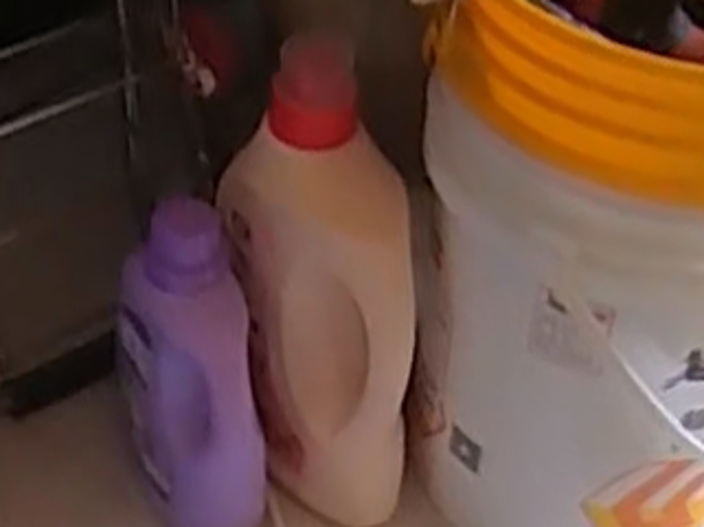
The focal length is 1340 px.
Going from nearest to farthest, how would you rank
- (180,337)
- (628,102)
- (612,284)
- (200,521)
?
1. (628,102)
2. (612,284)
3. (180,337)
4. (200,521)

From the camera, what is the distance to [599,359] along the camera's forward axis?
870mm

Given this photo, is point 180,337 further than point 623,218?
Yes

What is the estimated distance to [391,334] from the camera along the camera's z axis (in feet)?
3.12

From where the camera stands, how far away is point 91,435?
1.07m

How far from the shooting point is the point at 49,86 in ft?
3.28

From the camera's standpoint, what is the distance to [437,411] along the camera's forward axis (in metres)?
0.99

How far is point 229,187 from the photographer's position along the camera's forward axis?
929 mm

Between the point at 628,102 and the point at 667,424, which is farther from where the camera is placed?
the point at 667,424

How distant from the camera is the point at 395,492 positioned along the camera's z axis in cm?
103.8

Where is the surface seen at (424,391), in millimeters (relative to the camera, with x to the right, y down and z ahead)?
(52, 93, 989)

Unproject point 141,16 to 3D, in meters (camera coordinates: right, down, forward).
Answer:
(-0.157, -0.184, 0.988)

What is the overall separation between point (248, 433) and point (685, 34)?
1.320 feet

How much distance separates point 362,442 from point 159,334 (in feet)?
0.64

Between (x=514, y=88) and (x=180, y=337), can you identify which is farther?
(x=180, y=337)

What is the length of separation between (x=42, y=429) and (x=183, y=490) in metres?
0.16

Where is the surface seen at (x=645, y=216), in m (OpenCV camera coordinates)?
(0.165, -0.027, 0.779)

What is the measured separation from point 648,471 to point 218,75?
420mm

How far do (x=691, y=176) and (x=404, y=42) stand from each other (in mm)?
288

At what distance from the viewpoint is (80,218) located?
1187 mm

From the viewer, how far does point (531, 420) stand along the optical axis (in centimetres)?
93.5

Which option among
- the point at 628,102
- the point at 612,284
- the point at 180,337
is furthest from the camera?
the point at 180,337

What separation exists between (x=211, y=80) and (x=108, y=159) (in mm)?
152
